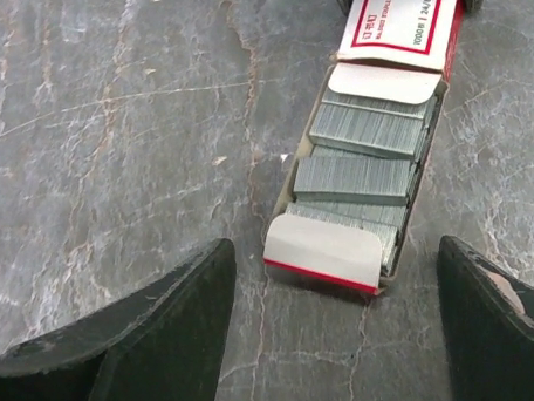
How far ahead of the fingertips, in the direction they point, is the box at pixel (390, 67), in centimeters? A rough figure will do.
6 cm.
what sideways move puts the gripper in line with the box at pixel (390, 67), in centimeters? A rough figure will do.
Just about 2 cm right.
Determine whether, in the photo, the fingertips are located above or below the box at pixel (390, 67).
The fingertips appear below the box at pixel (390, 67) in the photo.
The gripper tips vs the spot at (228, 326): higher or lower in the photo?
In the photo, the gripper tips appear higher than the spot at (228, 326).
